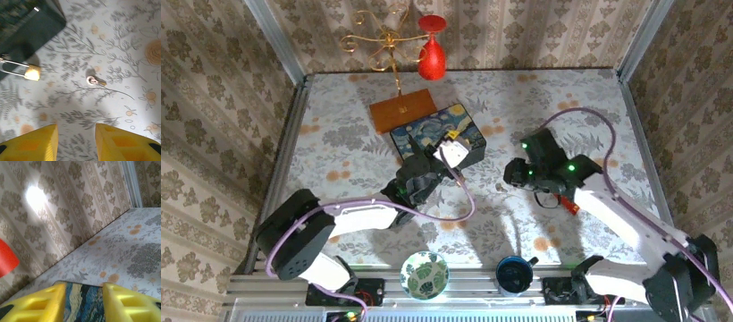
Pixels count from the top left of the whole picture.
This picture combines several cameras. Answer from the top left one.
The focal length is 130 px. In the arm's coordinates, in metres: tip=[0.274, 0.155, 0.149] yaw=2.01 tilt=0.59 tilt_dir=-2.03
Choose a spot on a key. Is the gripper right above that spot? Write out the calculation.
Key: pixel (94, 80)
Spot straight below the gripper: (107, 102)
Offset right in the picture: about -0.021 m
Offset up in the picture: about 0.036 m
Picture right, in the arm's axes = (cos(yaw), sin(yaw)) = (cos(2.01), sin(2.01)) = (-0.425, 0.905)
Picture up, in the arm's axes = (-sin(yaw), cos(yaw)) = (-0.905, -0.425)
Move = offset right * picture right + offset up * picture up = -0.021 * (-0.425, 0.905) + 0.036 * (-0.905, -0.425) = (-0.024, -0.034) m
Goal = tip + move = (0.274, 0.155) + (-0.024, -0.034) = (0.250, 0.121) m
Length of the move = sqrt((-0.024)^2 + (-0.034)^2) = 0.042 m
Lined up (within 0.02 m)? 0.042 >= 0.02, so no
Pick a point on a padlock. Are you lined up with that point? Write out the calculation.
Padlock: pixel (22, 69)
Spot straight below the gripper: (107, 102)
Offset right in the picture: about -0.181 m
Offset up in the picture: about 0.065 m
Picture right, in the arm's axes = (cos(yaw), sin(yaw)) = (cos(2.01), sin(2.01)) = (-0.425, 0.905)
Picture up, in the arm's axes = (-sin(yaw), cos(yaw)) = (-0.905, -0.425)
Move = offset right * picture right + offset up * picture up = -0.181 * (-0.425, 0.905) + 0.065 * (-0.905, -0.425) = (0.018, -0.191) m
Goal = tip + move = (0.274, 0.155) + (0.018, -0.191) = (0.292, -0.036) m
Length of the move = sqrt(0.018^2 + (-0.191)^2) = 0.192 m
Lined up (within 0.02 m)? 0.192 >= 0.02, so no
